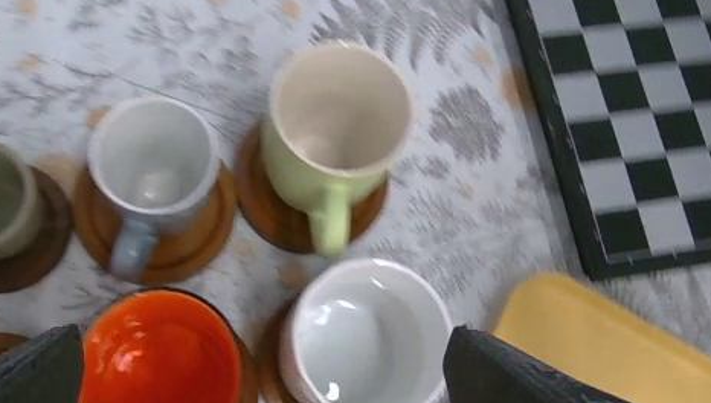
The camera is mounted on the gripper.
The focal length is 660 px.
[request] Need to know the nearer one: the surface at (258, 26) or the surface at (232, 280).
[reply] the surface at (232, 280)
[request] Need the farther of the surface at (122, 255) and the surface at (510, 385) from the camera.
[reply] the surface at (122, 255)
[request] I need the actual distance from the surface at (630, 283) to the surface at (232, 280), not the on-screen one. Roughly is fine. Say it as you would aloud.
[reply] twenty-nine centimetres
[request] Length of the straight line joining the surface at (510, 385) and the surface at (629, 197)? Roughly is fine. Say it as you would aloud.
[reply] forty-two centimetres
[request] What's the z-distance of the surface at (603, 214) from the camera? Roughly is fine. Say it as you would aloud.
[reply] forty-nine centimetres
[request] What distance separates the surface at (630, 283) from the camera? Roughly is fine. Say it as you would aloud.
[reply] fifty centimetres
